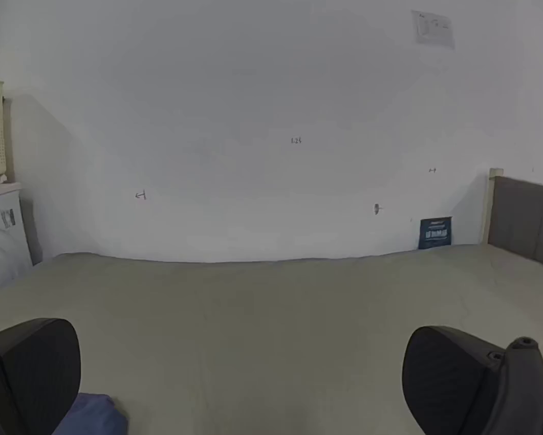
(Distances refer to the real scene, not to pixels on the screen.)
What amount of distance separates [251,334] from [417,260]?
0.74 metres

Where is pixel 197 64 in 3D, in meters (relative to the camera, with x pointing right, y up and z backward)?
(-0.279, 0.590, -0.990)

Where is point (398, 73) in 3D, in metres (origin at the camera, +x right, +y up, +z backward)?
(0.541, 0.583, -1.038)

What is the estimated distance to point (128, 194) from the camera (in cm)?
110.8

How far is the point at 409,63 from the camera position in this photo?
1.03 meters

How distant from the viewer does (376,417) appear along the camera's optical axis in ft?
1.35

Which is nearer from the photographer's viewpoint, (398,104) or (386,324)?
(386,324)

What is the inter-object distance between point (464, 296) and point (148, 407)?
0.87 m

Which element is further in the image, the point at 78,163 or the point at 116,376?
the point at 78,163

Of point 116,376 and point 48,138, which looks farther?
point 48,138

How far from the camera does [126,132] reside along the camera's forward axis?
104.4 cm

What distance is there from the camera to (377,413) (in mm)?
421

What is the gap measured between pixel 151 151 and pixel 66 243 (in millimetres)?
640

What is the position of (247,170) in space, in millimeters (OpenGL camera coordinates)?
(-92, 181, -1107)

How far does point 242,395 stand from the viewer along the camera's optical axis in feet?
1.57

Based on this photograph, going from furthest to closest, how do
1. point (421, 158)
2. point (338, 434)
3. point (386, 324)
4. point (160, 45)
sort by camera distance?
point (421, 158), point (160, 45), point (386, 324), point (338, 434)

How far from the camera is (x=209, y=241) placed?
3.825 feet

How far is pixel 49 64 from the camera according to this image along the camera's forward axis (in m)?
0.94

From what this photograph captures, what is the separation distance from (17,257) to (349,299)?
1341 millimetres

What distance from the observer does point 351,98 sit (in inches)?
41.64

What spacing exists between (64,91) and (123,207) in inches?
23.57

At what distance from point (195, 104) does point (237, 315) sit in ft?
2.56

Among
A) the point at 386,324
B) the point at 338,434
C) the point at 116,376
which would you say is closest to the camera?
the point at 338,434
